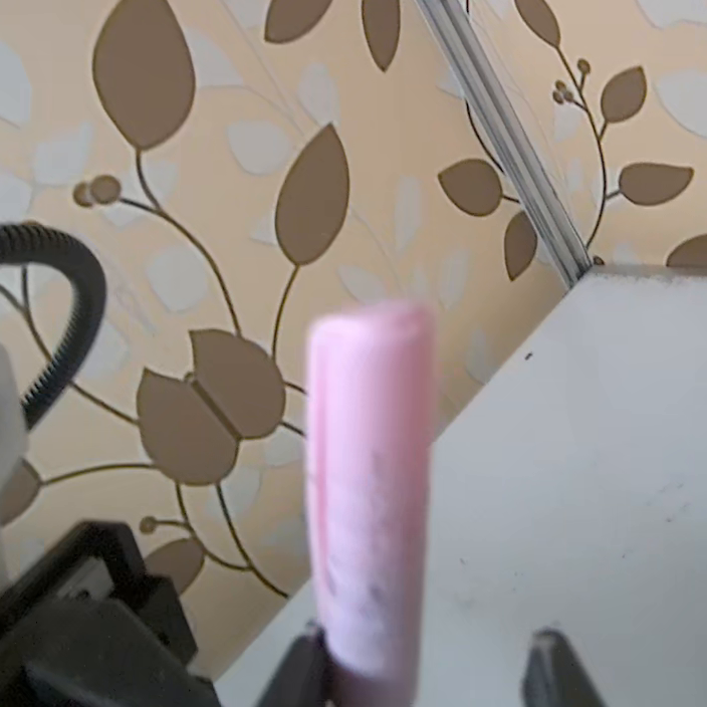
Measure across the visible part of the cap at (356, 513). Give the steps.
Physical size ~ 1.4 cm
Opposite edges: (306, 513), (426, 514)
Size in pixels = sqrt((426 - 306)**2 + (514 - 513)**2) = 120 px
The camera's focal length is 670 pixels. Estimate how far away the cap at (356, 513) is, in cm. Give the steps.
Depth = focal length * physical size / size in pixels = 670 * 1.4 / 120 = 7.8 cm
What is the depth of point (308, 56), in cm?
75.5
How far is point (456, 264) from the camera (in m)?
0.874
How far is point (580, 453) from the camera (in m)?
0.620
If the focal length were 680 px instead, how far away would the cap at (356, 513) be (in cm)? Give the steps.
Depth = focal length * physical size / size in pixels = 680 * 1.4 / 120 = 7.9 cm
